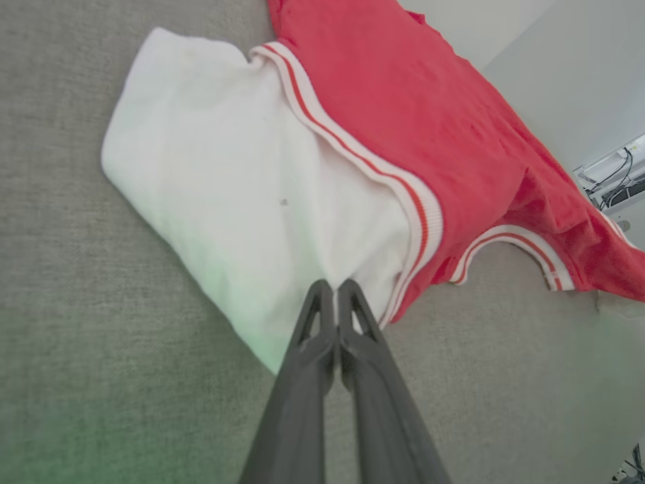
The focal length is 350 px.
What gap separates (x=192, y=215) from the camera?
0.368ft

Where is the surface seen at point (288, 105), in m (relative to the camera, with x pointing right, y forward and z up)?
(-0.014, 0.143, 0.056)

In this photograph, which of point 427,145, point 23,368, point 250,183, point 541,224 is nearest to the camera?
point 23,368

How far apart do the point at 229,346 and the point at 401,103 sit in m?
0.135

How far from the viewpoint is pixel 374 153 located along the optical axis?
5.47 inches

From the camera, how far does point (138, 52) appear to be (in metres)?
0.143

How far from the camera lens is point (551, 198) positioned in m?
0.213

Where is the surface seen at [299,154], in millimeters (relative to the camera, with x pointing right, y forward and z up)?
(-8, 125, 31)

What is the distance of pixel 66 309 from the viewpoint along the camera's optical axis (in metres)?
0.099

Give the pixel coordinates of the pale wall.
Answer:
(593,62)

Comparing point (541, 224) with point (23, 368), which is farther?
point (541, 224)

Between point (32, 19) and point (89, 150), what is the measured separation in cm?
6.1

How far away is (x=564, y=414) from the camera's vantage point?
0.707ft

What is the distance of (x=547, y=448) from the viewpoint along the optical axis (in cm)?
19.6

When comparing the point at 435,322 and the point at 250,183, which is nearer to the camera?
the point at 250,183

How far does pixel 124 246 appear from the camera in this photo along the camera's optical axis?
0.112m

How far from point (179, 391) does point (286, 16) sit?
0.598 ft

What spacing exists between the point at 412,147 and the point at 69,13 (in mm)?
150
